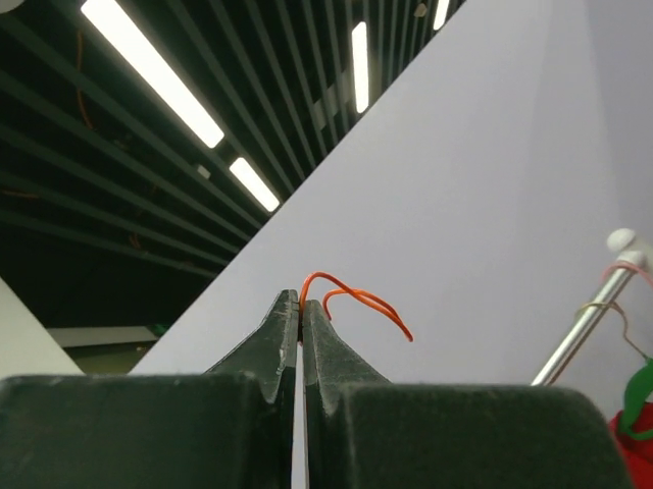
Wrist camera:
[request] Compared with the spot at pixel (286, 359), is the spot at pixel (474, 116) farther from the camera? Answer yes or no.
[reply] Yes.
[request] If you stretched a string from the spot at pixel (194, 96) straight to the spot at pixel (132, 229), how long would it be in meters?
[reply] 0.84
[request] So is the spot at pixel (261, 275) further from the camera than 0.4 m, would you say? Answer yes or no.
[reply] Yes.
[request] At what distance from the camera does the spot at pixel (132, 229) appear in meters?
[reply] 2.39
